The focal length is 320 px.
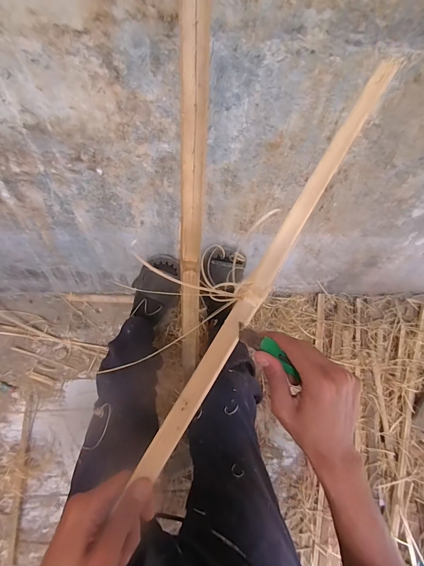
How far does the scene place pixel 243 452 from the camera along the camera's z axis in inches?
20.95

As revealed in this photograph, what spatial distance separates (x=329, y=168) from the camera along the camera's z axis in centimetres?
36.7

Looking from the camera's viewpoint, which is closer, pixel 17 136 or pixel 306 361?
pixel 306 361

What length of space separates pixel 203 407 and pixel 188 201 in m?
0.345

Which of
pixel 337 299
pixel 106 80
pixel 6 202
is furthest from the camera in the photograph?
pixel 337 299

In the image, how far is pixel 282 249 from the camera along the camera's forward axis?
0.357 metres

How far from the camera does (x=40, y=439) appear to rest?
2.876 ft

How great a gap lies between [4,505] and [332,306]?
1114mm

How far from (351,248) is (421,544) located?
30.63 inches

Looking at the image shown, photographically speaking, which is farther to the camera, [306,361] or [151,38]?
[151,38]

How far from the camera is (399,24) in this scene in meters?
0.498

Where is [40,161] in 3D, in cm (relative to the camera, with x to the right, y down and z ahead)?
(-37.0, -26.1, 68.4)

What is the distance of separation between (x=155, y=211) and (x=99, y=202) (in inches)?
5.42

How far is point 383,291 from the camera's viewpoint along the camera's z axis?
3.866 ft

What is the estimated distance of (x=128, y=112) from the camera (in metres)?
0.603

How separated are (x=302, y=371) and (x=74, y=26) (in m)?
0.600

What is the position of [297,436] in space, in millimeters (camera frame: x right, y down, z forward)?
(90, 161, 334)

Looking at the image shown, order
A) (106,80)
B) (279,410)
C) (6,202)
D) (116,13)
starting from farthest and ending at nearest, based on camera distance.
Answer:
(6,202) → (106,80) → (116,13) → (279,410)

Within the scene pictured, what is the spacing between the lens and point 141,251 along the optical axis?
932 millimetres

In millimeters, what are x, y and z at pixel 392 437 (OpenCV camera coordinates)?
(510, 438, 897)

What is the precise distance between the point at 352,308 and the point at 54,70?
1075mm

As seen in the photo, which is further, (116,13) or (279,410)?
(116,13)

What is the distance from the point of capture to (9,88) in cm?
56.3
